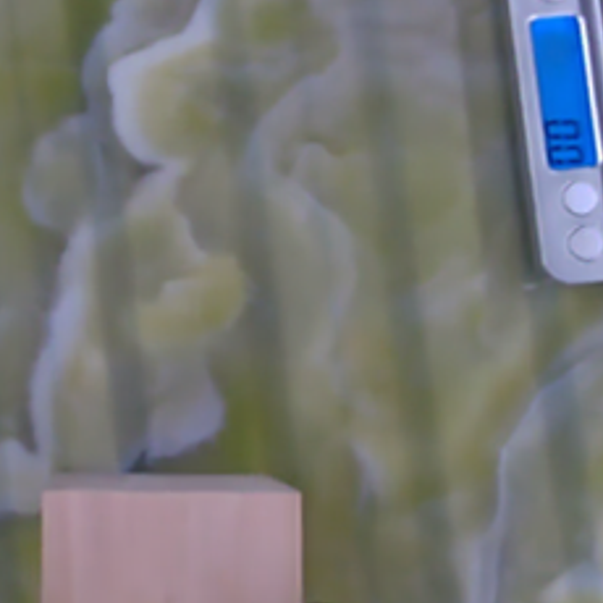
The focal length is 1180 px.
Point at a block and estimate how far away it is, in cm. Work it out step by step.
Location: (169, 557)
Endpoints: (43, 566), (300, 566)
Size in the image = 300 - 43 = 257 px
Real size ≈ 5.8 cm
Depth = focal length * real size / size in the image = 1180 * 5.8 / 257 = 26.6 cm
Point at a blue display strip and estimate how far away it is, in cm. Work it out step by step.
Location: (559, 43)
Endpoints: (555, 15), (574, 166)
Size in the image = sqrt((574 - 555)^2 + (166 - 15)^2) = 152 px
Real size ≈ 4.2 cm
Depth = focal length * real size / size in the image = 1180 * 4.2 / 152 = 32.6 cm
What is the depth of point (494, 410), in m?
0.333
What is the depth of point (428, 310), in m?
0.334
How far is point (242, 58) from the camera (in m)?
0.336
